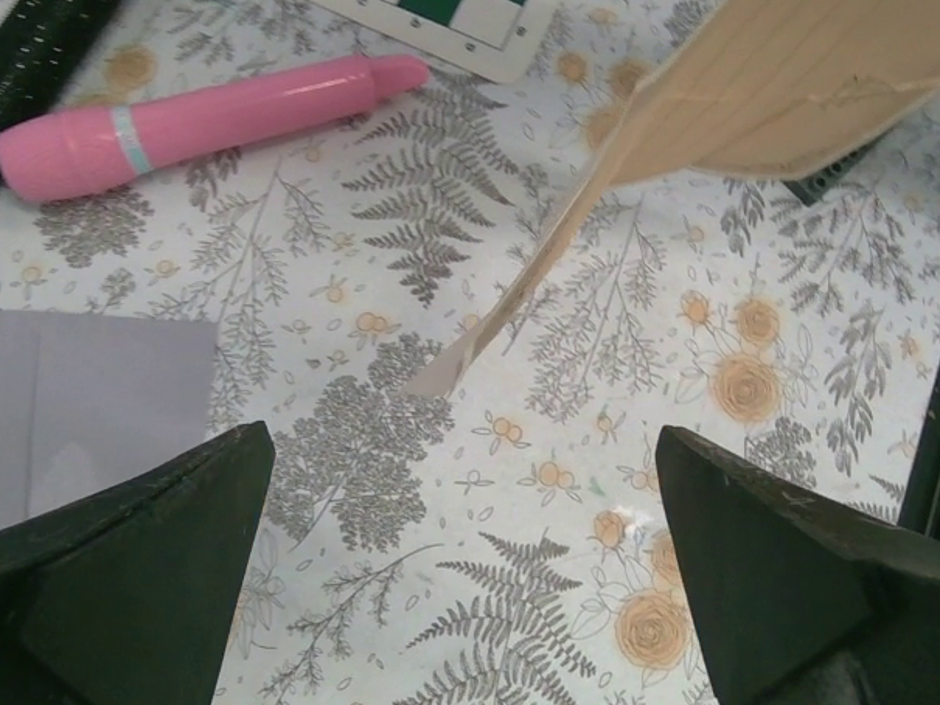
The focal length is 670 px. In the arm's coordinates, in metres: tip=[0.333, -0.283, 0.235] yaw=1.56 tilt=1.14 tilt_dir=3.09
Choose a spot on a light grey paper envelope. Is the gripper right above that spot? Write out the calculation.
Light grey paper envelope: pixel (64, 404)
Spot straight below the gripper: (431, 499)
Error right in the image ≈ -0.198 m
Error up in the image ≈ 0.048 m
Image right, in the arm's axes = (cos(yaw), sin(yaw)) = (cos(1.56), sin(1.56)) = (0.011, 1.000)
Image up, in the arm's axes = (-sin(yaw), cos(yaw)) = (-1.000, 0.011)
Move = error right * image right + error up * image up = -0.198 * (0.011, 1.000) + 0.048 * (-1.000, 0.011) = (-0.050, -0.197) m
New position = tip + move = (0.333, -0.283) + (-0.050, -0.197) = (0.283, -0.480) m
Length of the move = sqrt((-0.050)^2 + (-0.197)^2) = 0.203 m
Lined up (within 0.02 m)? 0.203 >= 0.02, so no
